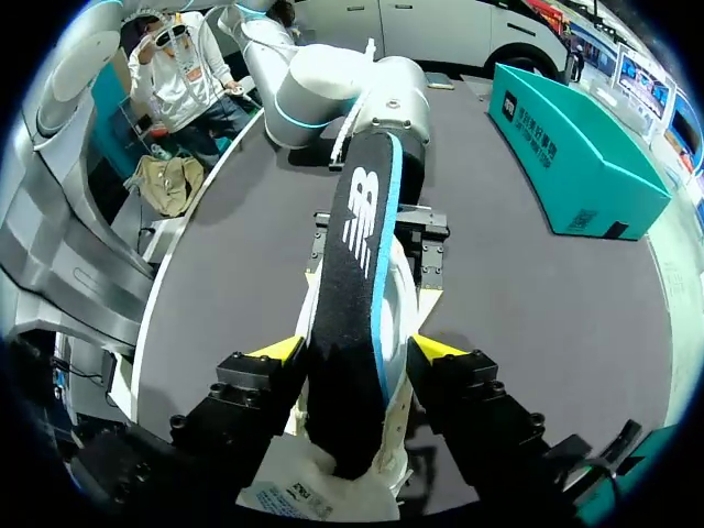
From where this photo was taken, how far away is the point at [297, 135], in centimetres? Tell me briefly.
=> The depth is 31.4 centimetres.
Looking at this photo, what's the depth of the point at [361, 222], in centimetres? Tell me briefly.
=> The depth is 12.4 centimetres.
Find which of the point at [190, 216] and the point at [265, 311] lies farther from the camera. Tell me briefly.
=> Probably the point at [190, 216].
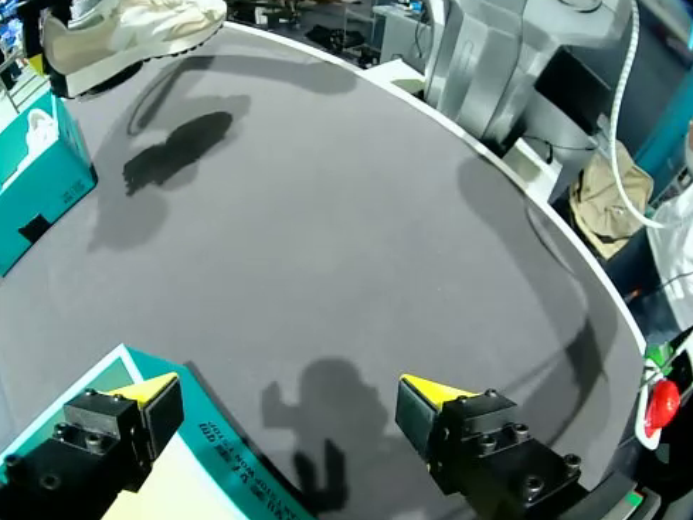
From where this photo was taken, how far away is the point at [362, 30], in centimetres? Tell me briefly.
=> The depth is 222.1 centimetres.
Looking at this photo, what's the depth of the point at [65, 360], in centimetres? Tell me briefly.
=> The depth is 26.9 centimetres.
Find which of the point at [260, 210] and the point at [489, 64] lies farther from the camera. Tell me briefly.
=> Probably the point at [489, 64].
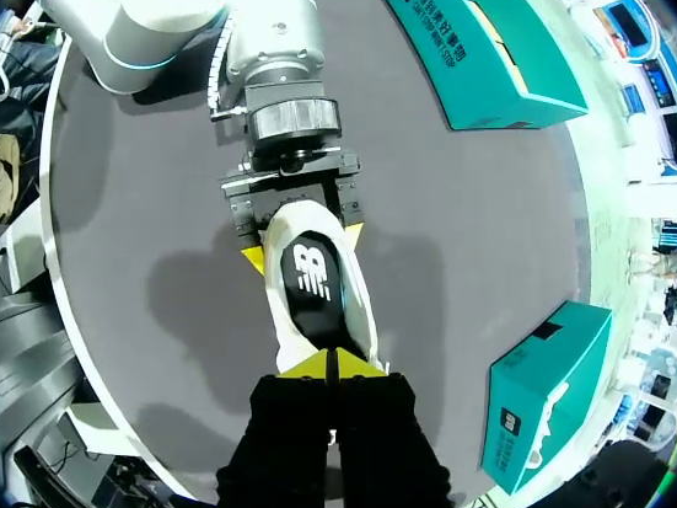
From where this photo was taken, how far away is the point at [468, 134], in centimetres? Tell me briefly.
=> The depth is 33.9 centimetres.
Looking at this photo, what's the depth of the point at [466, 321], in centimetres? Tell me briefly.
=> The depth is 35.4 centimetres.
